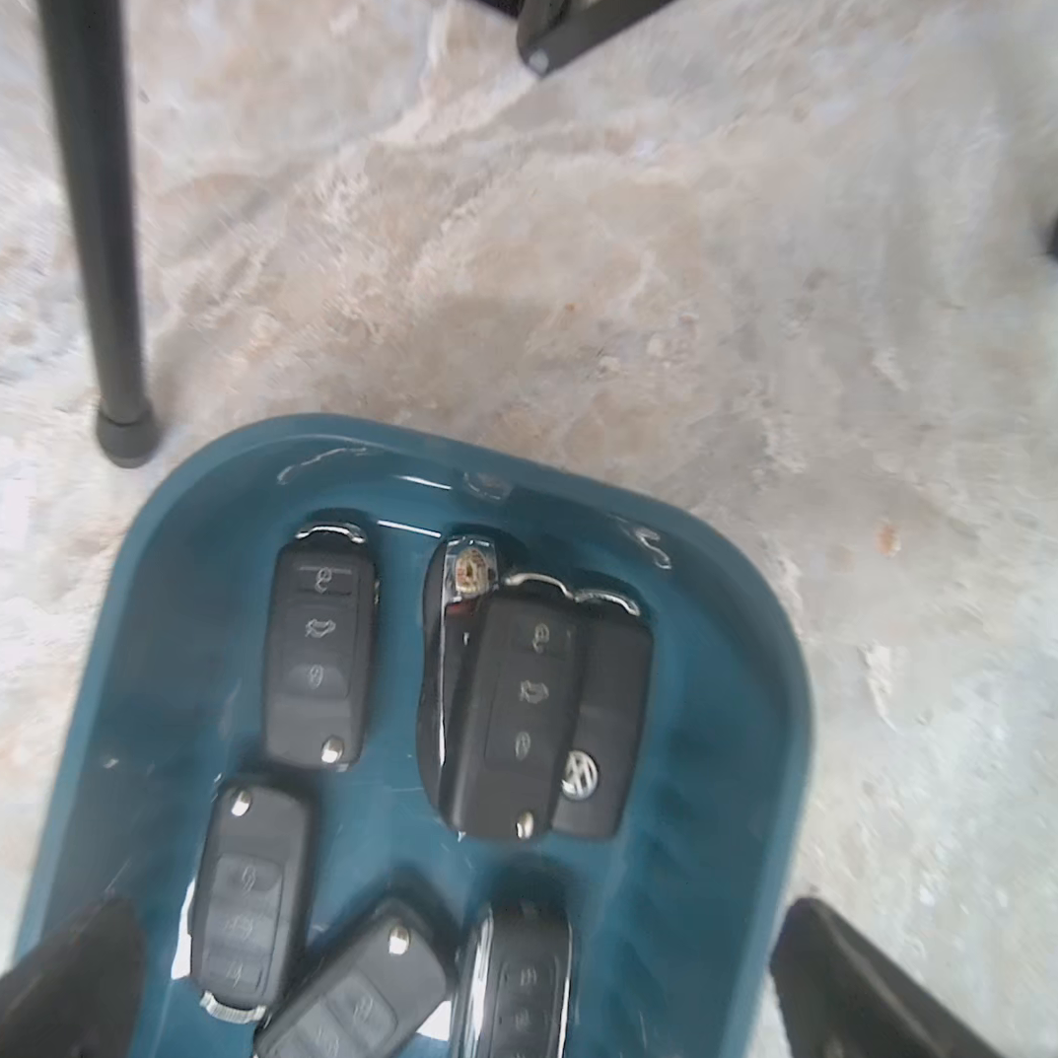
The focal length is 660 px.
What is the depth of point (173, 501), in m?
0.16
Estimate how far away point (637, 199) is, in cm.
22.6
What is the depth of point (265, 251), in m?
0.23
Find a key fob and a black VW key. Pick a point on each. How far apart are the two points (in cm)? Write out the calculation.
Key fob: pixel (376, 986), depth ~ 20.2 cm
Black VW key: pixel (514, 706), depth ~ 18.4 cm
Difference across the image ~ 9.3 cm
Depth difference = 20.2 - 18.4 = 1.8 cm
Total distance = sqrt(difference across the image**2 + depth difference**2) = sqrt(9.3**2 + 1.8**2) = 9.5 cm
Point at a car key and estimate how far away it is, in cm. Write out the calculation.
Pixel: (257, 850)
Edge pixels: (231, 1021), (270, 785)
Span in pixels = sqrt((270 - 231)**2 + (1021 - 785)**2) = 239 px
True span ~ 7.2 cm
Depth = focal length * true span / span in pixels = 660 * 7.2 / 239 = 19.9 cm
